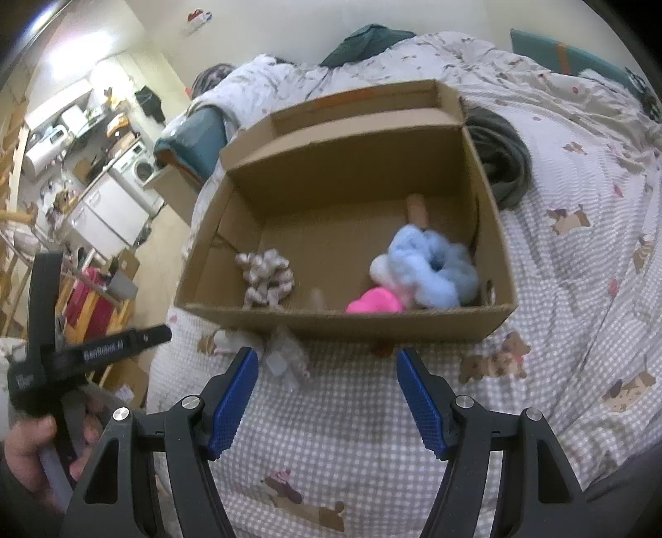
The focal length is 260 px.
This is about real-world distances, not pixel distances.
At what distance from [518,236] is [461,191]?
86 millimetres

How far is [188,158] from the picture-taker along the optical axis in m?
0.505

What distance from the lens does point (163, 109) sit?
85.49 inches

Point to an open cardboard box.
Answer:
(348, 327)

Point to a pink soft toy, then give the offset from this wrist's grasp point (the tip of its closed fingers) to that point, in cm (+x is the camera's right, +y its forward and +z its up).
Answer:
(375, 301), offset (3.9, 9.1, 2.4)

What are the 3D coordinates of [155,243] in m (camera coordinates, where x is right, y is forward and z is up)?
(-1.561, 1.888, 0.387)

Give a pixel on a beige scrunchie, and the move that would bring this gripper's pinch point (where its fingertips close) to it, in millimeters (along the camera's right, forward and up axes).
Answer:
(265, 278), offset (-78, 174, 46)

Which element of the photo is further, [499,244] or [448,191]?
[448,191]

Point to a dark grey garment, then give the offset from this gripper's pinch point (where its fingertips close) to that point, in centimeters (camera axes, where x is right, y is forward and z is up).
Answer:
[503,162], offset (21.6, 10.5, 19.2)

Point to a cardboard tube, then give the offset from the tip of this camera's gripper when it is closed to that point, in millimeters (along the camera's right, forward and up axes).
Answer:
[416, 209], offset (99, 142, 125)

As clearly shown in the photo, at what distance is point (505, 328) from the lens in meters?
0.189

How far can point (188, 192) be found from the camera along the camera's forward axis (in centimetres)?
84.1

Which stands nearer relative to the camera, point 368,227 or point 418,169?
point 418,169

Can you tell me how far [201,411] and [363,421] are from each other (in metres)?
0.155

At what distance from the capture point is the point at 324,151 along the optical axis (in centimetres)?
24.7

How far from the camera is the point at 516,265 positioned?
0.710ft

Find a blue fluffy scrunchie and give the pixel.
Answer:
[435, 265]

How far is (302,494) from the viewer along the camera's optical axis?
0.514 ft

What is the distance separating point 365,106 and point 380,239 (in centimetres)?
24.2

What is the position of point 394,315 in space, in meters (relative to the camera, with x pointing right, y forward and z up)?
(0.039, 0.148, -0.017)

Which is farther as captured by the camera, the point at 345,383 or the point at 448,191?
the point at 448,191

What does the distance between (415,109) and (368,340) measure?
0.343m

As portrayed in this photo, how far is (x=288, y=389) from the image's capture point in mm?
235
